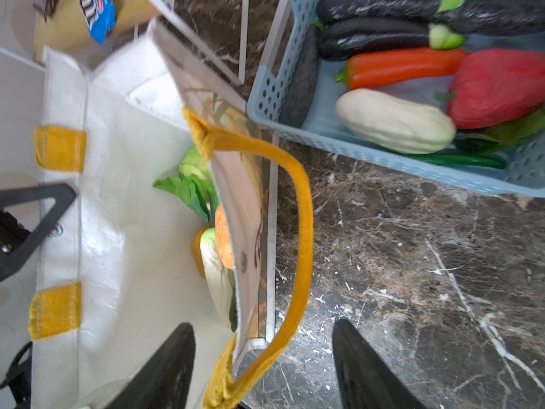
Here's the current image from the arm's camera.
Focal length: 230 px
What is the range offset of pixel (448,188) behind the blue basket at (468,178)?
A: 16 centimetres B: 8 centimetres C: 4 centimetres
B
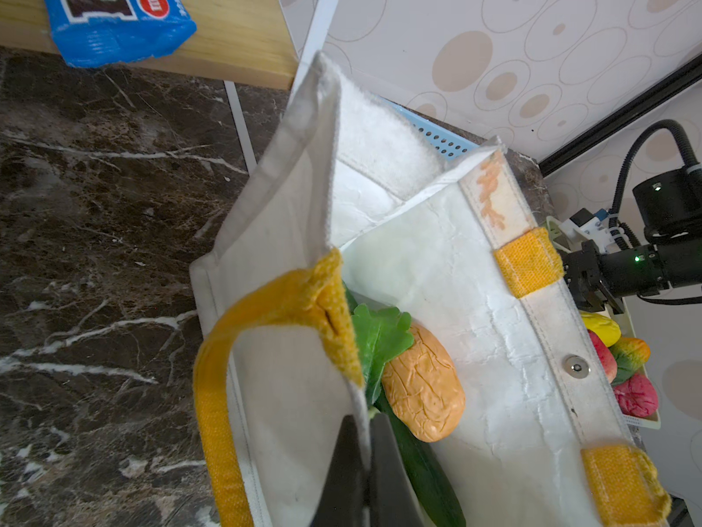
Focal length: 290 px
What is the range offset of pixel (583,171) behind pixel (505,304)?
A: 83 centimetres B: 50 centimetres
B
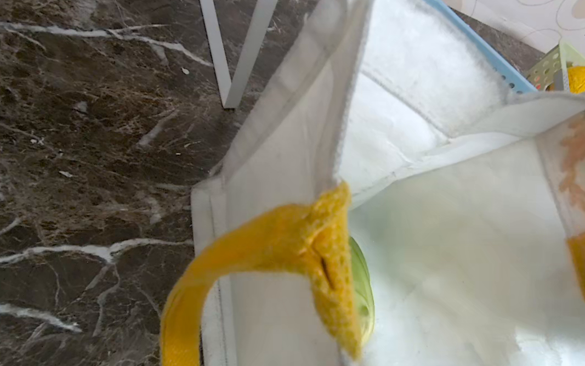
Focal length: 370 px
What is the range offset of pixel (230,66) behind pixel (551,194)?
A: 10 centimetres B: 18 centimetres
B
